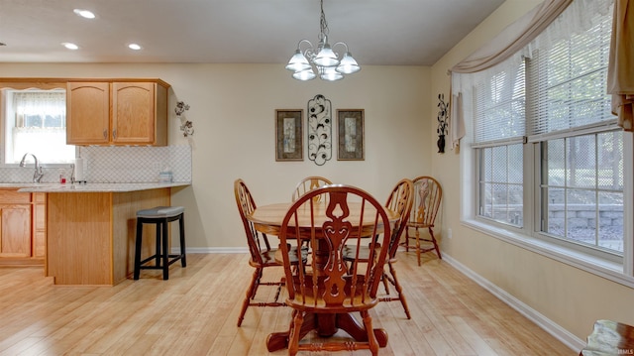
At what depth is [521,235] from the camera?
2561 millimetres

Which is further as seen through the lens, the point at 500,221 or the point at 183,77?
the point at 183,77

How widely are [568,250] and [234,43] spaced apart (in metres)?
3.43

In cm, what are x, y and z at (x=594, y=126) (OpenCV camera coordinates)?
(158, -29, 190)

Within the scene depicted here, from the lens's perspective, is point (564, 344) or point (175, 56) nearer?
point (564, 344)

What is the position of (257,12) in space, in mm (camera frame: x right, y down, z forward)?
(-517, -1428, 2889)

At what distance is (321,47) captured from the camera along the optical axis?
237cm

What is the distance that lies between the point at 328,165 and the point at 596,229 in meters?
2.81

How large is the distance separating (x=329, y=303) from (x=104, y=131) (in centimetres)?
364

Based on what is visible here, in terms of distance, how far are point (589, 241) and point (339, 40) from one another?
8.99 ft

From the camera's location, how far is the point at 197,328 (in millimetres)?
2197

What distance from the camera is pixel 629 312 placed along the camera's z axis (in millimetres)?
1600

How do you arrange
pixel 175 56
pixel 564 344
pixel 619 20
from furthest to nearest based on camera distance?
pixel 175 56 > pixel 564 344 > pixel 619 20

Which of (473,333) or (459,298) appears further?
(459,298)

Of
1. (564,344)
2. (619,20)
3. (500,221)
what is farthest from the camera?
(500,221)

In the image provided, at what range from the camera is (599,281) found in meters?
1.77

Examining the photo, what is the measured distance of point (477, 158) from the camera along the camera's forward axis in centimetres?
340

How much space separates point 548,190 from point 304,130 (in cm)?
270

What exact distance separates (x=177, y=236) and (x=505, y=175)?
12.2ft

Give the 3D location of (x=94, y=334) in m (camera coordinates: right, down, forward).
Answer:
(-1.41, 0.99, 2.12)

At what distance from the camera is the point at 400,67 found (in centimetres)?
432

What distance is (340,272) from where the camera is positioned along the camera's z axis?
1.53 metres

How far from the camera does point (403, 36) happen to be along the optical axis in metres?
3.38
